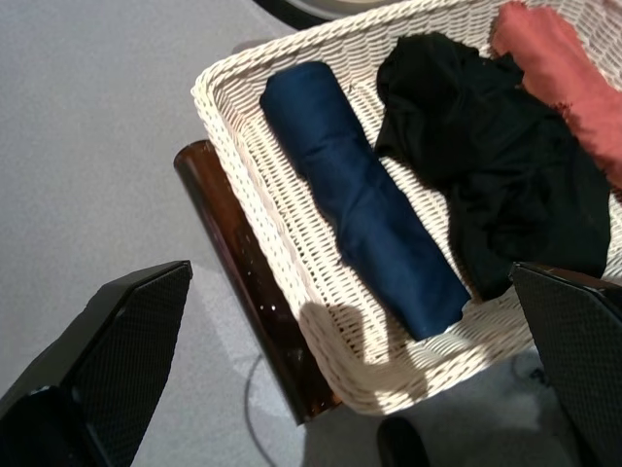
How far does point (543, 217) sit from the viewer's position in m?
0.297

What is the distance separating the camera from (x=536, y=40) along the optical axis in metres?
0.392

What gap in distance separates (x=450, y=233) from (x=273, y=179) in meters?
0.170

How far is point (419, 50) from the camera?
0.332 metres

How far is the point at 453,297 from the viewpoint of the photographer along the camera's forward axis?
293mm

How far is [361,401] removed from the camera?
0.247 meters

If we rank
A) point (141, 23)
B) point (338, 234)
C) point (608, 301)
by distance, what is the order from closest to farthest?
point (608, 301) < point (338, 234) < point (141, 23)

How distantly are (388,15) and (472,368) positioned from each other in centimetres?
30.8

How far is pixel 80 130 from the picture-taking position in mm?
404

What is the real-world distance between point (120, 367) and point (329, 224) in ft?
0.926

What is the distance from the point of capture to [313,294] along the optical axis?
0.312m

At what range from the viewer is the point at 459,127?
313 millimetres

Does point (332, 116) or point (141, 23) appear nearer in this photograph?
point (332, 116)

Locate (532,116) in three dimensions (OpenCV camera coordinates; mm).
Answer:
(181, -98, 307)

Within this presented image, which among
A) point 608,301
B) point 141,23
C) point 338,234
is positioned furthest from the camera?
point 141,23

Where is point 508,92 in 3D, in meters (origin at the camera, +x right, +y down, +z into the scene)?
(0.167, -0.120, 0.316)

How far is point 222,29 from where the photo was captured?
436 mm

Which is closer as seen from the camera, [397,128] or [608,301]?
[608,301]

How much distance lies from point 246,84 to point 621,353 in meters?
0.342

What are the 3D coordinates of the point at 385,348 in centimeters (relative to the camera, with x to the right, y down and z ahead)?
(6.1, 9.0, 30.5)

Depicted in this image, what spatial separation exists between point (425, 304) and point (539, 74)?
283 mm

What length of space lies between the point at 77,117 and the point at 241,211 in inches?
9.60
